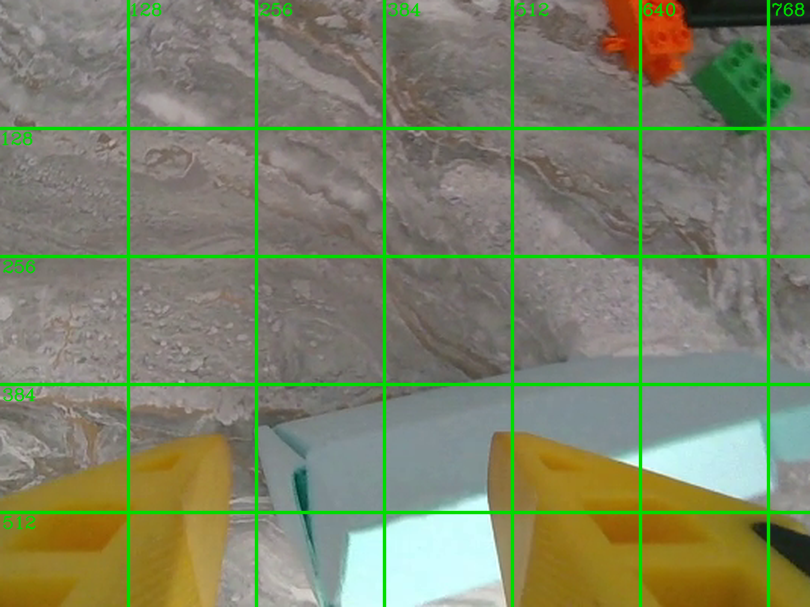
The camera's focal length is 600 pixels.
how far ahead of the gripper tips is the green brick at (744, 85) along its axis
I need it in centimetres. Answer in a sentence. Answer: Projected onto the approach axis, the distance from the fingertips to the green brick at (744, 85) comes to 28.3 cm.
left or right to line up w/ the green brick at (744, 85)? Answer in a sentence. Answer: To line up with the green brick at (744, 85), the gripper must shift right.
